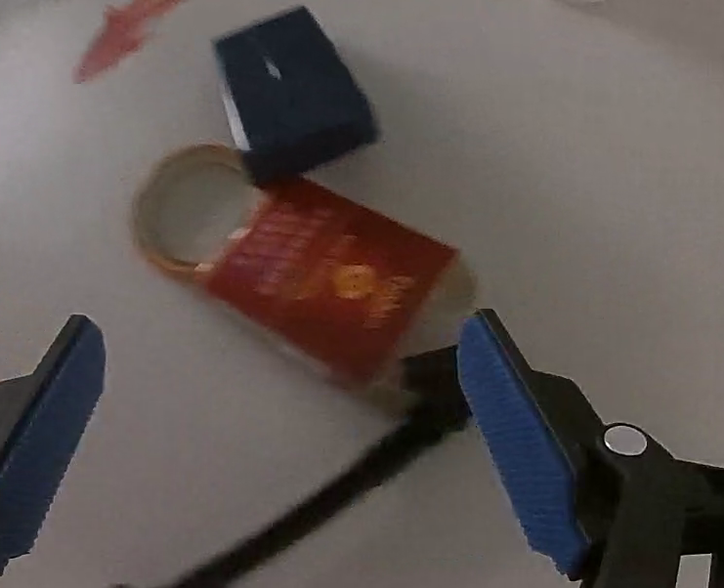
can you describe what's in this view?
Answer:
a blurry view of a pale surface with a small dark blue box, a red-labelled item next to a tan ring, and a long black strip or cable-like thing. there's a bit of something reddish at the top left. two blue-padded gripper fingers reach in from the sides.
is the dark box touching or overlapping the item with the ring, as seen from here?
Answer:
yes, it looks that way
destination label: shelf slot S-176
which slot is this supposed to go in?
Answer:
slot S-176
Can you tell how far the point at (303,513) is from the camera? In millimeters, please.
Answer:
Seen from the camera, the point at (303,513) lies at a depth of 199 millimeters.
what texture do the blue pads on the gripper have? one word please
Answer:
ridged
